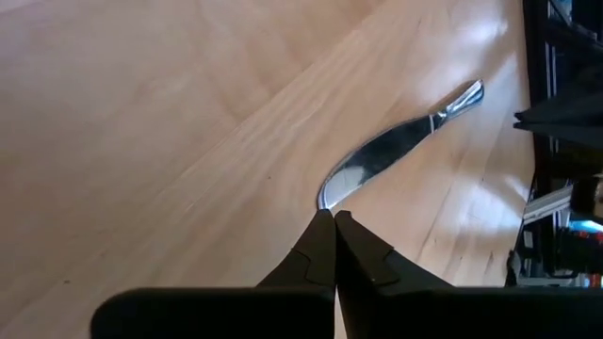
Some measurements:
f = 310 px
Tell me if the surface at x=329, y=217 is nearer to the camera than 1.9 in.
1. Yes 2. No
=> 2
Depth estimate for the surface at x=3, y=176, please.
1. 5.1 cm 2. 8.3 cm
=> 2
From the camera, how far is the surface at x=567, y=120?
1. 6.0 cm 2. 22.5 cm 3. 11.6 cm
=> 2
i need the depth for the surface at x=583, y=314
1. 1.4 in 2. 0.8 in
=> 1
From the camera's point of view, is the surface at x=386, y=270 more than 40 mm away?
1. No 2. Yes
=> 2
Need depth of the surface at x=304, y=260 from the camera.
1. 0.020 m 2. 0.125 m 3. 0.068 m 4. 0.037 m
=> 3
